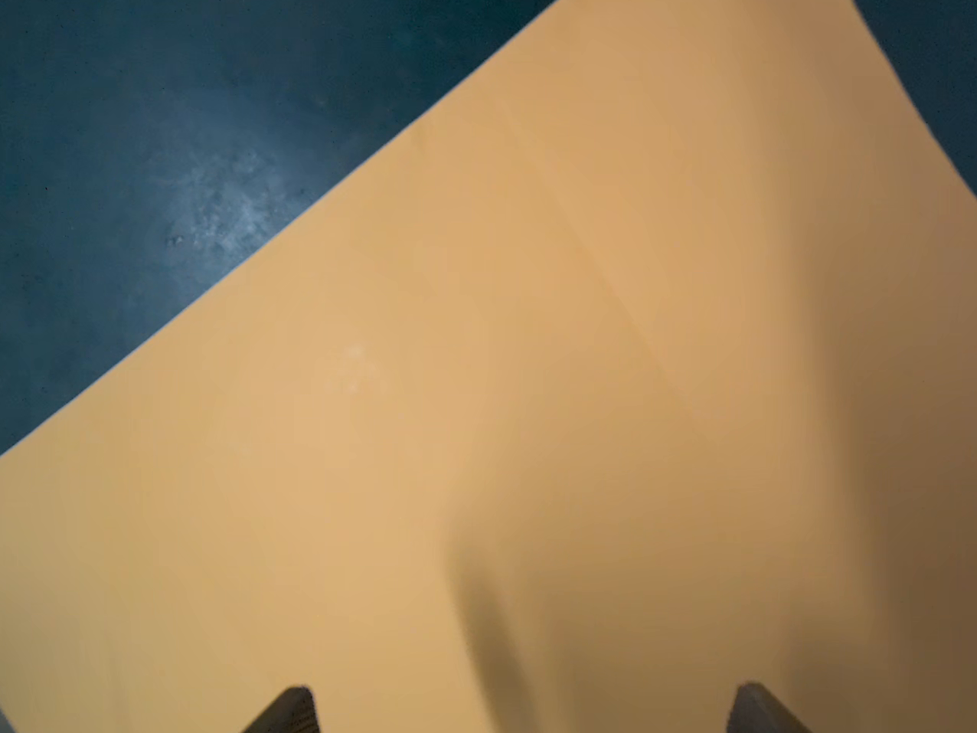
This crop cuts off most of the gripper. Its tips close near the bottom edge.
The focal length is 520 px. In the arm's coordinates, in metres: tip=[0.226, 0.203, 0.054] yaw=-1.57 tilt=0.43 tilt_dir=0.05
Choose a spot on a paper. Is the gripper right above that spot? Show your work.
Paper: pixel (642, 413)
Spot straight below the gripper: (508, 621)
Error right in the picture ≈ 0.035 m
Error up in the picture ≈ 0.054 m
Picture right, in the arm's axes = (cos(yaw), sin(yaw)) = (cos(-1.57), sin(-1.57)) = (0.001, -1.000)
Picture up, in the arm's axes = (-sin(yaw), cos(yaw)) = (1.000, 0.001)
Move = error right × picture right + error up × picture up = 0.035 × (0.001, -1.000) + 0.054 × (1.000, 0.001) = (0.054, -0.035) m
Goal = tip + move = (0.226, 0.203) + (0.054, -0.035) = (0.280, 0.168) m
Length of the move = √(0.054² + (-0.035)²) = 0.064 m
Lined up (within 0.02 m)? 0.064 ≥ 0.02, so no
